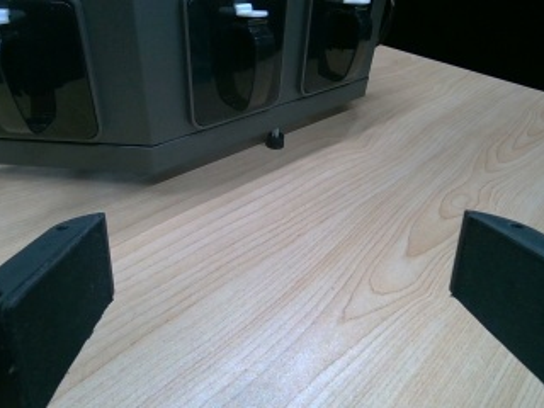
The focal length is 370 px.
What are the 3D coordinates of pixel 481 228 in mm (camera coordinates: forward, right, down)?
(88, 47, 6)

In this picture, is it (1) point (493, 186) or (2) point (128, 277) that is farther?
(1) point (493, 186)

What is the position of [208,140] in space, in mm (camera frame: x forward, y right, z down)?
(225, -40, -39)

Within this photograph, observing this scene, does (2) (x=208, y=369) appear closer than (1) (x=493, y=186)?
Yes

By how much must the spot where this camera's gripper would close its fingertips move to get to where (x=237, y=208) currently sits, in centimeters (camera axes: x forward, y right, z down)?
(10.1, -2.1, -0.5)

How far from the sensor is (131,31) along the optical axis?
6.40 inches

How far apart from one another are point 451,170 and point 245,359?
21.4cm

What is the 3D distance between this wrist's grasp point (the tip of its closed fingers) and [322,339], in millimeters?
63

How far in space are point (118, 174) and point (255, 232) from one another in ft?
0.329

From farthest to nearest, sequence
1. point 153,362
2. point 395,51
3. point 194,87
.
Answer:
1. point 395,51
2. point 194,87
3. point 153,362

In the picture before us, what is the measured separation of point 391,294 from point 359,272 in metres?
0.018

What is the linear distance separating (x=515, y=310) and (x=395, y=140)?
0.818ft

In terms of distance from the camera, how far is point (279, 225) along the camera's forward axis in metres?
0.207

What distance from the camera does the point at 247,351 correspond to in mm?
143

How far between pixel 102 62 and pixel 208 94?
5.7 cm

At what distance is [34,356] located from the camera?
6.0 cm

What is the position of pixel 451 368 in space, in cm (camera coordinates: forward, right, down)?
(14.8, 6.9, 6.4)

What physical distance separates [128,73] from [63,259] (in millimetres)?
131

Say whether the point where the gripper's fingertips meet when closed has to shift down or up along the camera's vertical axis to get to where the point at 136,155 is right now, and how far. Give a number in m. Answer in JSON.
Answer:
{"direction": "up", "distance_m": 0.035}

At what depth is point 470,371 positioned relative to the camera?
5.85 inches

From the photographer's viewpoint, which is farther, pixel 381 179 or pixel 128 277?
pixel 381 179

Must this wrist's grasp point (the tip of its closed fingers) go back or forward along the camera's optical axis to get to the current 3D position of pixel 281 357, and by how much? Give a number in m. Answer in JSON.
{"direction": "forward", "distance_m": 0.028}

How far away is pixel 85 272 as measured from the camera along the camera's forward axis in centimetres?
7.8

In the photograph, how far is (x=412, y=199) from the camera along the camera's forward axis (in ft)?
0.793

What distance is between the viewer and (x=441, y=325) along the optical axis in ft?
0.541

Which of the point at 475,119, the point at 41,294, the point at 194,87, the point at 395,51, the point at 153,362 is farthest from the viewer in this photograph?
the point at 395,51

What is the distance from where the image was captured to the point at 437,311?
0.170 m
